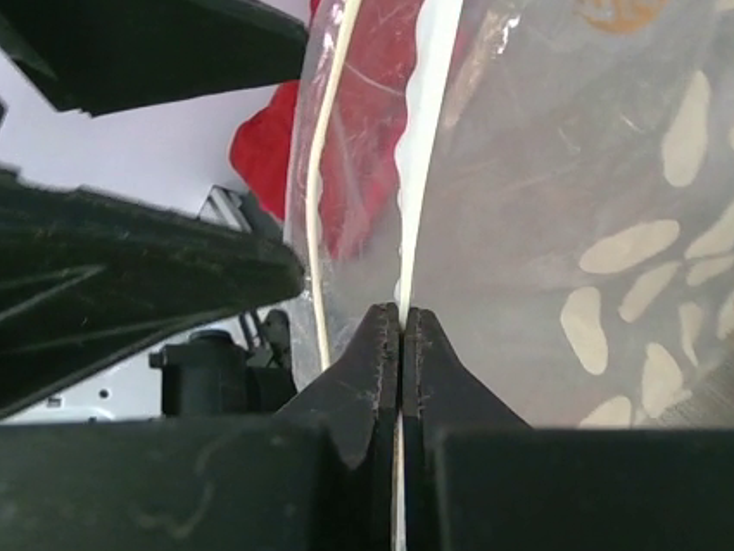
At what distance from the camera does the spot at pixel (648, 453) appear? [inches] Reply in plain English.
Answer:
The distance from the camera to the spot at pixel (648, 453) is 1.3 in.
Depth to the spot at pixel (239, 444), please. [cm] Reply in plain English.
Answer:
From where the picture was taken, the spot at pixel (239, 444) is about 3.5 cm away.
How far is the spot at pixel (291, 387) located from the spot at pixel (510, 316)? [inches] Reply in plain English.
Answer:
The straight-line distance between the spot at pixel (291, 387) and the spot at pixel (510, 316) is 14.7 in.
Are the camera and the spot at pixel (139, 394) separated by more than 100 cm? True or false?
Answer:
false
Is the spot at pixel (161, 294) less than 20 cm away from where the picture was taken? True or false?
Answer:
true
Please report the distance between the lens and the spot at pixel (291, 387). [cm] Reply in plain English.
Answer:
The camera sees the spot at pixel (291, 387) at a depth of 56.4 cm.
